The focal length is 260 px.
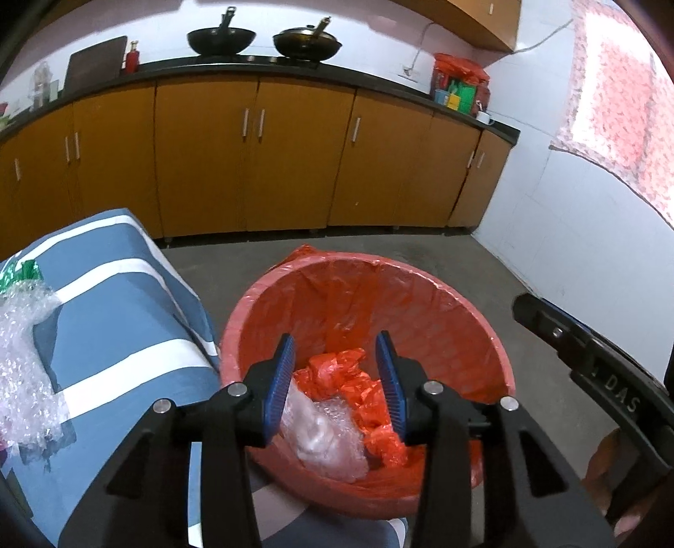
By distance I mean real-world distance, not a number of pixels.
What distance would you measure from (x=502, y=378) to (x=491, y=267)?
144.8 centimetres

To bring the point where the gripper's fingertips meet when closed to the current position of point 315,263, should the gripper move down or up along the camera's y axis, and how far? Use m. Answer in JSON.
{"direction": "up", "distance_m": 0.046}

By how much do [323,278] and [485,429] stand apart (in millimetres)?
255

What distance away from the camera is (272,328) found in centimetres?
26.5

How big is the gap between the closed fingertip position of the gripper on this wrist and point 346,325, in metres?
0.231

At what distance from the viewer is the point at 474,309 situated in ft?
0.914

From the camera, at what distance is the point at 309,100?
2.652 feet

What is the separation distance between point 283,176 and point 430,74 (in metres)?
1.368

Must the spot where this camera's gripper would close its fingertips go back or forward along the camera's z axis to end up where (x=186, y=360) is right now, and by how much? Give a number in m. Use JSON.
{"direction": "forward", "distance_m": 0.038}

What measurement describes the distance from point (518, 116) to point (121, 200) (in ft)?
7.268

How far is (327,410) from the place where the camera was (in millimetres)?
331

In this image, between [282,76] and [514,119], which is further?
[514,119]

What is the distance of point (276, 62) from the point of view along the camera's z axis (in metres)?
0.780

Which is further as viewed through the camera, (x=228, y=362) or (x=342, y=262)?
(x=342, y=262)

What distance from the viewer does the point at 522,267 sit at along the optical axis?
135.6cm

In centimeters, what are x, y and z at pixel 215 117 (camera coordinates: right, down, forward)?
(-42.8, -55.3, 72.4)

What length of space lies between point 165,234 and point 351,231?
92.6cm

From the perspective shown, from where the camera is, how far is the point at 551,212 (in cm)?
111.1

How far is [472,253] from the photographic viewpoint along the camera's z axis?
4.884 feet

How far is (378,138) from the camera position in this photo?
3.299ft

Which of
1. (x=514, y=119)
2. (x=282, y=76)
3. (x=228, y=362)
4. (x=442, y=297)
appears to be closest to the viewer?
(x=228, y=362)

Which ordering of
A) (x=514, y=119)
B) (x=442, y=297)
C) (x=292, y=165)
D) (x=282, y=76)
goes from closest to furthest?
(x=442, y=297) → (x=282, y=76) → (x=292, y=165) → (x=514, y=119)

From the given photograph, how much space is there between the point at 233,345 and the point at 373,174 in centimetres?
109.3

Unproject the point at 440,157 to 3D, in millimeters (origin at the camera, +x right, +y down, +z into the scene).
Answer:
(535, -599, 1167)

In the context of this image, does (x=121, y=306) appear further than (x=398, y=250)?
No

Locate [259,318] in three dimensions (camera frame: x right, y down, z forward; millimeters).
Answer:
(-73, 42, 236)

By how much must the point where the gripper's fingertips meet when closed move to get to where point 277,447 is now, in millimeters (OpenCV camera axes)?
(-37, 74, 3)
